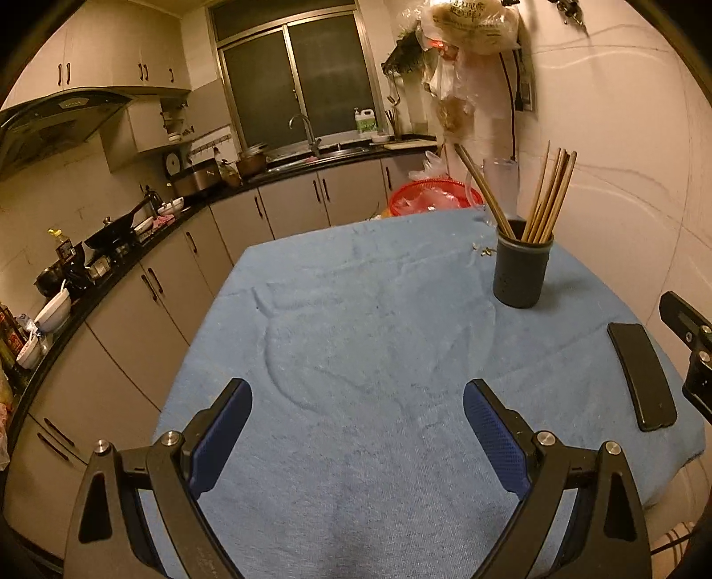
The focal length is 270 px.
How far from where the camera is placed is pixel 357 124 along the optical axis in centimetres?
173.0

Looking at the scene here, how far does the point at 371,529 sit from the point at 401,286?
0.332 meters

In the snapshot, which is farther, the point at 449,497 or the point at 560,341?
the point at 560,341

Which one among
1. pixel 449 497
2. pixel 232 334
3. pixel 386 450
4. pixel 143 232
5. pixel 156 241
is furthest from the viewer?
pixel 143 232

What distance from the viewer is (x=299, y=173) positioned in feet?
4.685

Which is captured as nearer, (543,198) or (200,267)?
(543,198)

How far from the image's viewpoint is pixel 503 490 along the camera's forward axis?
162 mm

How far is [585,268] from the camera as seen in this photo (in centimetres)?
36.6

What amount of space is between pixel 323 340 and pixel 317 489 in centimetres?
19.1

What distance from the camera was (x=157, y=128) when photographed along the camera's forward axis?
1153 millimetres

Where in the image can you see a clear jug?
[500, 185]

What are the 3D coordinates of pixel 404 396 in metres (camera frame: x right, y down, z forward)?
(0.049, 0.092, 0.262)

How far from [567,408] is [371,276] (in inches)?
13.70

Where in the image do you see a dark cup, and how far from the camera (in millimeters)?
[522,271], 296 millimeters

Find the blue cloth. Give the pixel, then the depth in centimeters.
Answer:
[356,338], 34.2 centimeters

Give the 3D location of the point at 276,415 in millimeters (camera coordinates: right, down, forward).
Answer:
(-85, 117, 266)

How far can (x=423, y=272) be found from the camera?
435 mm

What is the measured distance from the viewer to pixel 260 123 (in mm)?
1713

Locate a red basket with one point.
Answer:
[434,196]

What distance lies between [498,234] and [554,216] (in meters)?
0.088

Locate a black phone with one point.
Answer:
(641, 375)

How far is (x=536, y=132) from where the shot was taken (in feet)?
1.628
